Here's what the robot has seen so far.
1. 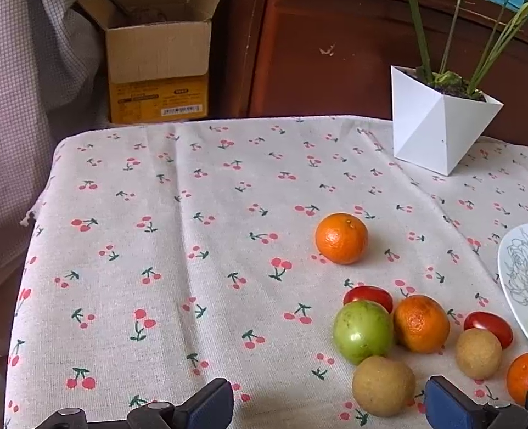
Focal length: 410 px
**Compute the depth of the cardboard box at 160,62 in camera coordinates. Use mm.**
about 463 mm

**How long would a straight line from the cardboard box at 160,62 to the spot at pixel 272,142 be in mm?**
about 203 mm

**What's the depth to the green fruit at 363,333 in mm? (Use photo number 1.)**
about 176 mm

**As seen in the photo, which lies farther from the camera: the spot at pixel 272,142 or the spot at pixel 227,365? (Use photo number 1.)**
the spot at pixel 272,142

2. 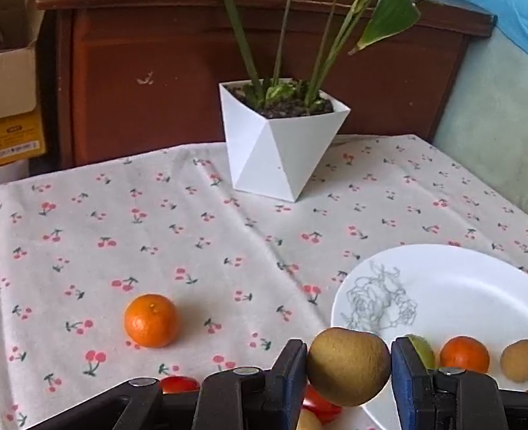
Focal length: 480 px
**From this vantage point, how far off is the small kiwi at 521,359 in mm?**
about 263 mm

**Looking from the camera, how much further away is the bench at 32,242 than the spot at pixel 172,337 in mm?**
about 57 mm

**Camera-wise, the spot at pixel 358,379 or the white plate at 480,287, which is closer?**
the spot at pixel 358,379

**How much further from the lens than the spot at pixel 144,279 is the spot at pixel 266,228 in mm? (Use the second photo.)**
about 61 mm

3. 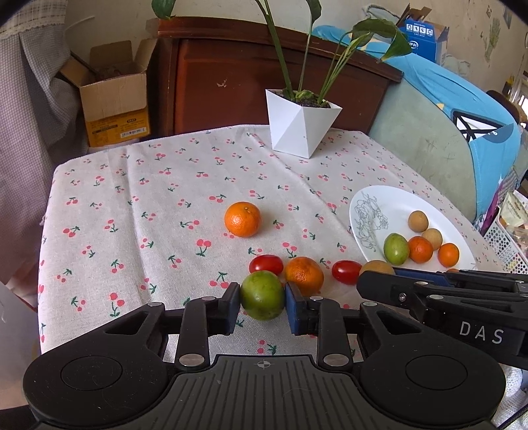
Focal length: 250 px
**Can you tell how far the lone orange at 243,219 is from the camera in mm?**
about 205 mm

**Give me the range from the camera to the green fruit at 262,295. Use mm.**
about 139 mm

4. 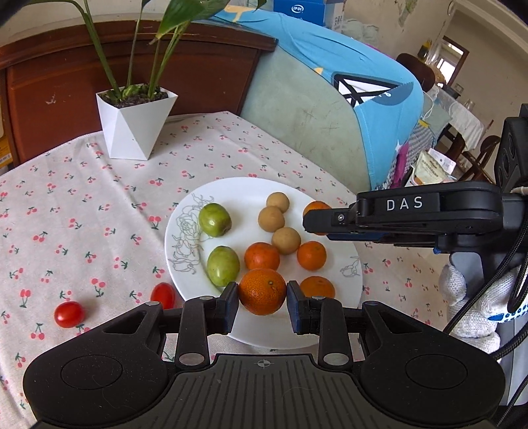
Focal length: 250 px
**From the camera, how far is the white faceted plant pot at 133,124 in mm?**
about 238 mm

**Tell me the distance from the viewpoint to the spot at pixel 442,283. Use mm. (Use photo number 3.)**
about 134 mm

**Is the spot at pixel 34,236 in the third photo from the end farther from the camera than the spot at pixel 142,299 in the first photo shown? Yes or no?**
yes

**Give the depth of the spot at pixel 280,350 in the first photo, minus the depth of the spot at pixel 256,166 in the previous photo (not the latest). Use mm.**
-122 mm

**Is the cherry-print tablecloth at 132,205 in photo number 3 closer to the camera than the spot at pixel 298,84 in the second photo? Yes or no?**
yes

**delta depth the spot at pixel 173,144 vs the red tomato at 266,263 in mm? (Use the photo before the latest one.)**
about 123 mm

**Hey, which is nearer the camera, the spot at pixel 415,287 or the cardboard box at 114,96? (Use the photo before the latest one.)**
the spot at pixel 415,287

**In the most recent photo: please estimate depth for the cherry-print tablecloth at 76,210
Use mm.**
about 205 mm

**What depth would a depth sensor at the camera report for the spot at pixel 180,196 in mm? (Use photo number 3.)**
about 241 mm

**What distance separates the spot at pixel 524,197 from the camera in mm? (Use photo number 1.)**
about 370 mm

